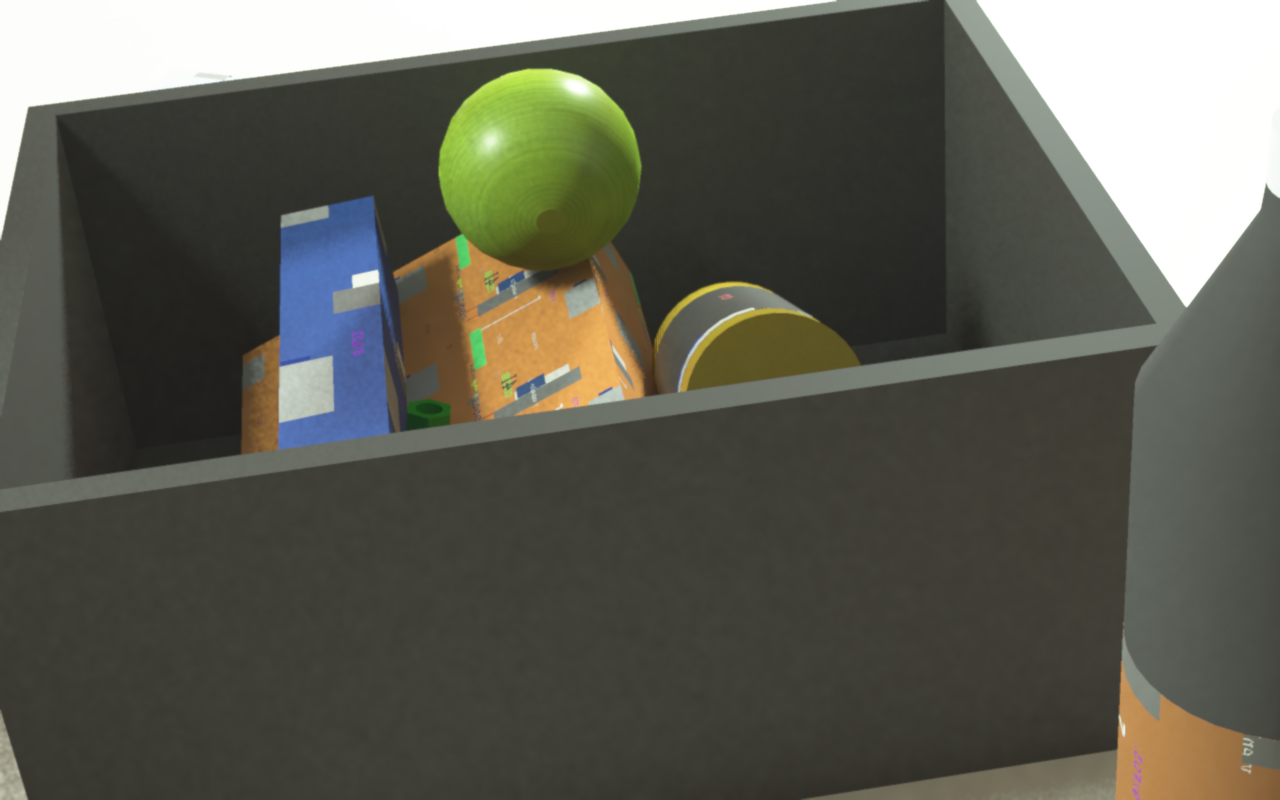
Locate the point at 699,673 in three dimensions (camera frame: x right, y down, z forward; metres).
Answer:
(0.020, 0.093, 0.771)

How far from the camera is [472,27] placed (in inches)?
55.27

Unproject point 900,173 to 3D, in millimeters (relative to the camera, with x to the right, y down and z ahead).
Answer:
(115, -100, 1008)

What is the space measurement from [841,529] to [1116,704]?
0.135 metres

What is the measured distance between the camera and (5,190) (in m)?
1.266

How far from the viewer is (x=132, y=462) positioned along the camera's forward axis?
3.317 feet

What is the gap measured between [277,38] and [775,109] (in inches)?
20.69

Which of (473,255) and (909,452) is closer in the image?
(909,452)

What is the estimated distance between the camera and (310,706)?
75.5cm

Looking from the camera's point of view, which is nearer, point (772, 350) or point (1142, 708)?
point (1142, 708)

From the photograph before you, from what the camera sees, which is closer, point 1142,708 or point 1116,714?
point 1142,708

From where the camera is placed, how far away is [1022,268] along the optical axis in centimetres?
89.9

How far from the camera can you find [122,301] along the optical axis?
98.8cm

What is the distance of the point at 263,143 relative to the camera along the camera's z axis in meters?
0.958

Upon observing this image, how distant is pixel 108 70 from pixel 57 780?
72.8cm

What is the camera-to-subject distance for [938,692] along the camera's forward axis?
0.790 meters

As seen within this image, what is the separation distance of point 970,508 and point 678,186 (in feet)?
0.962
